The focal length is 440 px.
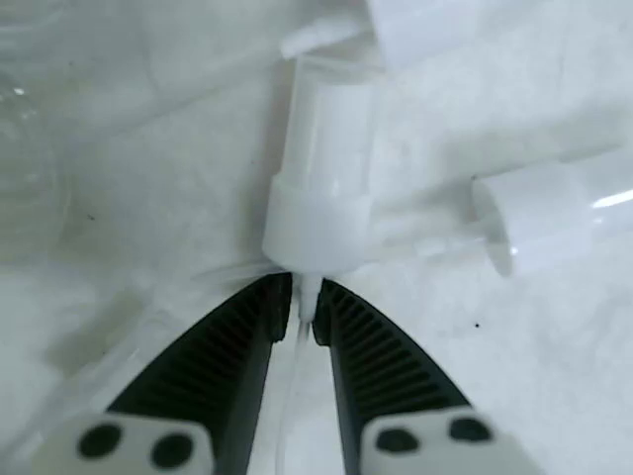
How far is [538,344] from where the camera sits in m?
0.128

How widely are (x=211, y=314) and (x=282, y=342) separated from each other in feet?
0.095

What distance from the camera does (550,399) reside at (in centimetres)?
13.5

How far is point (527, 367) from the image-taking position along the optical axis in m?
0.131

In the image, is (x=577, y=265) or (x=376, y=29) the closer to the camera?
(x=376, y=29)

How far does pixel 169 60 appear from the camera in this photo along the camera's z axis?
0.329ft

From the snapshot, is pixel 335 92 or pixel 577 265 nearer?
pixel 335 92

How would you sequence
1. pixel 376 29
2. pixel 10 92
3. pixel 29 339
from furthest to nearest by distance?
pixel 29 339, pixel 10 92, pixel 376 29

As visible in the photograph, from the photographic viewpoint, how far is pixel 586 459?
145mm

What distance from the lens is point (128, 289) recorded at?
0.402ft

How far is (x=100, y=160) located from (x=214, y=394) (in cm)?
6.4

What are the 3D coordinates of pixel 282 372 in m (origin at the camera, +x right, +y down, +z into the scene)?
(-0.013, 0.040, 0.133)

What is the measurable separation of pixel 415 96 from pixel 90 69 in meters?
0.074

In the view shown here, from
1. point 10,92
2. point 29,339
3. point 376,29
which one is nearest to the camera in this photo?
point 376,29

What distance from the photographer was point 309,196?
0.313 feet

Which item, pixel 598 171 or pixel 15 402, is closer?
pixel 598 171

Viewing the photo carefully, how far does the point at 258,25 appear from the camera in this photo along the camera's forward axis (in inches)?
3.83

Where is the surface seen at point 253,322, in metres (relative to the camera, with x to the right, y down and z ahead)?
(-0.017, 0.020, 0.106)

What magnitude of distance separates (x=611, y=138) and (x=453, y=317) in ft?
0.193

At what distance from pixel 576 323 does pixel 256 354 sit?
8.9 cm

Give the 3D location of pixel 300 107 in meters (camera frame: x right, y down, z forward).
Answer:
(-0.006, -0.027, 0.093)

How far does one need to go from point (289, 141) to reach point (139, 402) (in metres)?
0.059

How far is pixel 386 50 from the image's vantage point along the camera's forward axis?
8.5 cm
